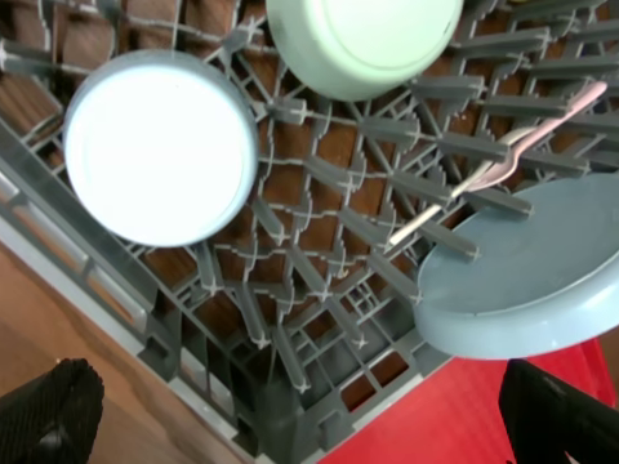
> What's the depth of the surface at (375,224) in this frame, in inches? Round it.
14 in
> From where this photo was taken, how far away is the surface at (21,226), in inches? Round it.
9 in
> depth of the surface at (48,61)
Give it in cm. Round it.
26 cm
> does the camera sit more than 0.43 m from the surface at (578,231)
Nope
